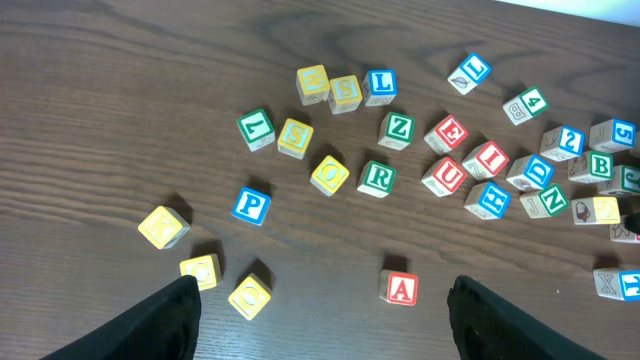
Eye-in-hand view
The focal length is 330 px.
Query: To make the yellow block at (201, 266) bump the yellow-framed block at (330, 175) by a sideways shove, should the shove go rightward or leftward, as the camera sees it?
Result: rightward
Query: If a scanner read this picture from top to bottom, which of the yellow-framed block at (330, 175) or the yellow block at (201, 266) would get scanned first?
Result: the yellow-framed block
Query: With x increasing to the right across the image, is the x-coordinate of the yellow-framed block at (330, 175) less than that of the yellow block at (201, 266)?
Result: no
